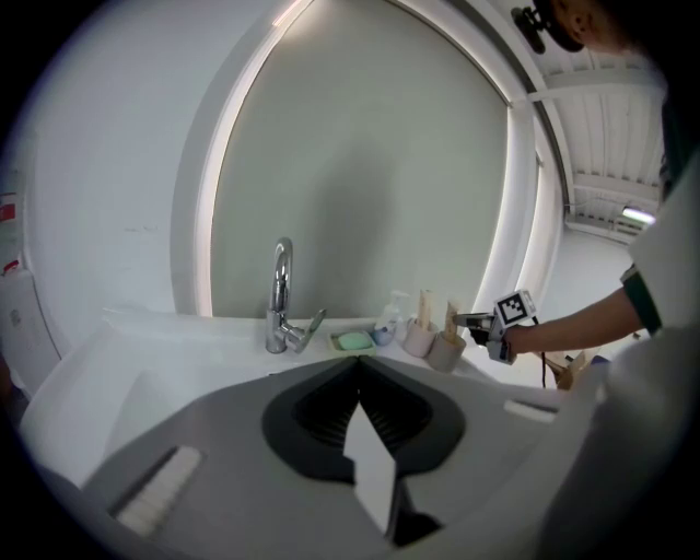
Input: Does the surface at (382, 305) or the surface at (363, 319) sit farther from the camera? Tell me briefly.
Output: The surface at (382, 305), by depth.
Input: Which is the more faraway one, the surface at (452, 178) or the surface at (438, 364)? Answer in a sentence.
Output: I think the surface at (452, 178).
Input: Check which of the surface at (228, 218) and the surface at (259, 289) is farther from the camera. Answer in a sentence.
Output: That's the surface at (259, 289).
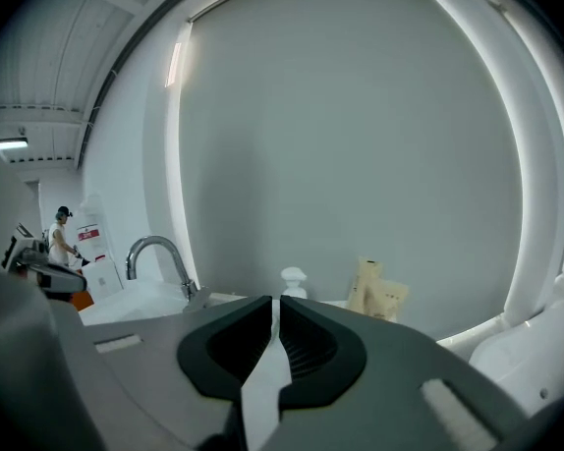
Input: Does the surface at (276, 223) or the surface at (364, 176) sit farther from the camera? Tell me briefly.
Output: The surface at (276, 223), by depth.
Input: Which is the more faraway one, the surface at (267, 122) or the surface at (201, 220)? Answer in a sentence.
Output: I think the surface at (201, 220).
